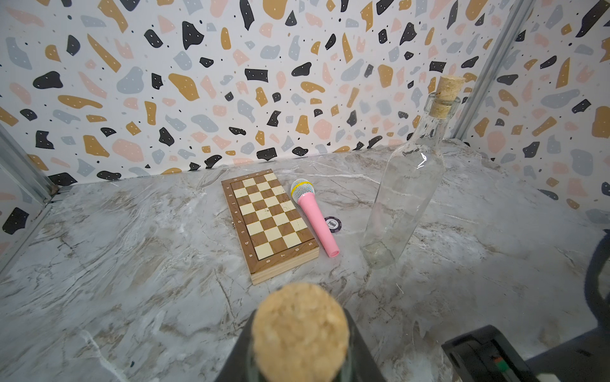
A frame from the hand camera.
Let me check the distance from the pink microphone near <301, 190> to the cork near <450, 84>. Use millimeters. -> around 291 mm
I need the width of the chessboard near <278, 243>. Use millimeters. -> around 117 mm
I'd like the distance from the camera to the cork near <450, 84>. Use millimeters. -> around 203 mm
